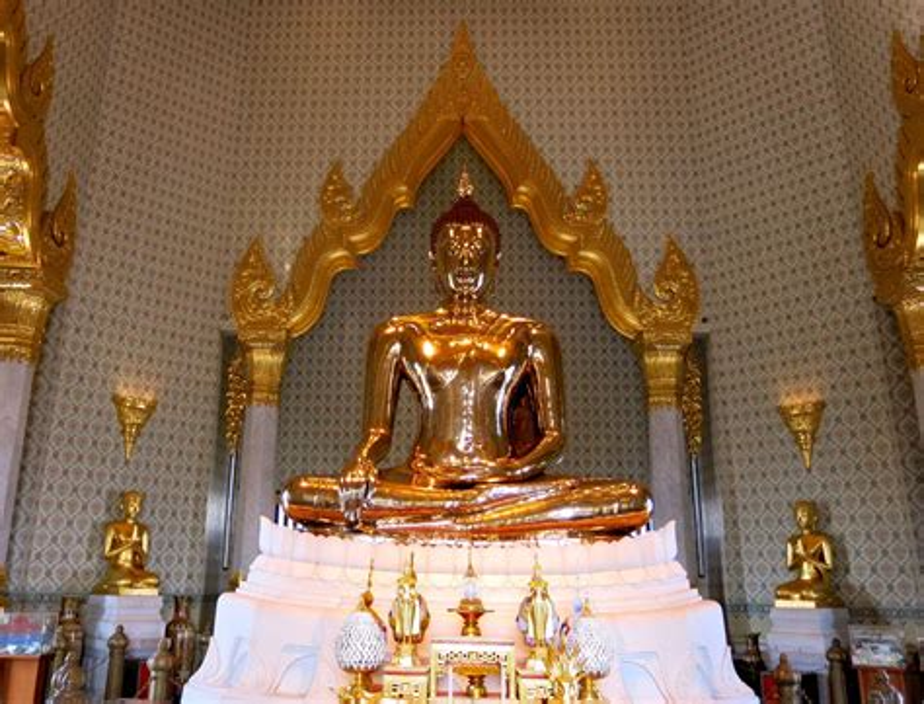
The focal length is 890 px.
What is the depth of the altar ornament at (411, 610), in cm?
252.9
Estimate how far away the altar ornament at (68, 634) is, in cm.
452.0
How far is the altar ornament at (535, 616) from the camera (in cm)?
253.9
